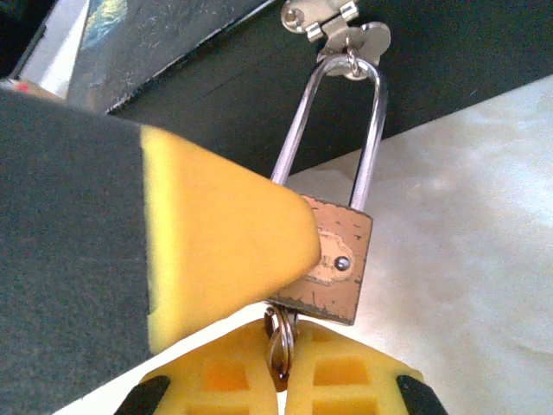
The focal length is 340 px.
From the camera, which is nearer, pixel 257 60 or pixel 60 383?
pixel 60 383

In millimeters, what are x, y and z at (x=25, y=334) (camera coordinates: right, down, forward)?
(-31, 15, 42)

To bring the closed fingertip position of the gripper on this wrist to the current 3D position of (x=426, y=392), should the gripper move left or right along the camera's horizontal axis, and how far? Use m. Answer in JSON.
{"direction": "right", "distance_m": 0.025}

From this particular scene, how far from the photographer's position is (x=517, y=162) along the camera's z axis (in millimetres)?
121

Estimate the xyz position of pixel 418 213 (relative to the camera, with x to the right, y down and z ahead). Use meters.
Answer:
(0.057, 0.001, 0.135)

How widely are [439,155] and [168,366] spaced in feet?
0.410

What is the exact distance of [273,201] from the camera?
0.223ft

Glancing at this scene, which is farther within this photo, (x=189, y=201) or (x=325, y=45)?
(x=325, y=45)

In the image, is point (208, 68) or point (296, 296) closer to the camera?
point (296, 296)

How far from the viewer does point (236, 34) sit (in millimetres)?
101

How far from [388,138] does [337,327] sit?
3.36 inches

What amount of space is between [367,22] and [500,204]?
78mm

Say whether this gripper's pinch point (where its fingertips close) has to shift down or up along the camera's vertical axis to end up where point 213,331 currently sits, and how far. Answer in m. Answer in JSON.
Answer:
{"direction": "down", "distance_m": 0.027}

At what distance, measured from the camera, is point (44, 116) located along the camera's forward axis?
1.84 inches

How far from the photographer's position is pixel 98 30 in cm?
16.1

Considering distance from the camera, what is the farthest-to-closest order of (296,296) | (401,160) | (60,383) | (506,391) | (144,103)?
(401,160) → (144,103) → (506,391) → (296,296) → (60,383)

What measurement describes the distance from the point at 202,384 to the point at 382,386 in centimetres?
3.3

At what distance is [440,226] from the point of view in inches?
5.09

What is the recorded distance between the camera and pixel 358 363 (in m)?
0.069

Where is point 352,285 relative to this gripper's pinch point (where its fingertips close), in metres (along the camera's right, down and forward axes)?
(0.017, -0.018, -0.013)

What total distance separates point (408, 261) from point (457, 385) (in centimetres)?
4.4

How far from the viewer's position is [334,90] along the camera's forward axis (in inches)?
5.00

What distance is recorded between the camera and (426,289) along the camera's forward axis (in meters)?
0.125

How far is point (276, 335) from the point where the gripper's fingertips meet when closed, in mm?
16

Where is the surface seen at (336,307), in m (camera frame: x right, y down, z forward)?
(0.014, 0.022, 0.078)

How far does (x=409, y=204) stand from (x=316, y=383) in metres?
0.092

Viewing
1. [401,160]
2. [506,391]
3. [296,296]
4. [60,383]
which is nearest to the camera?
[60,383]
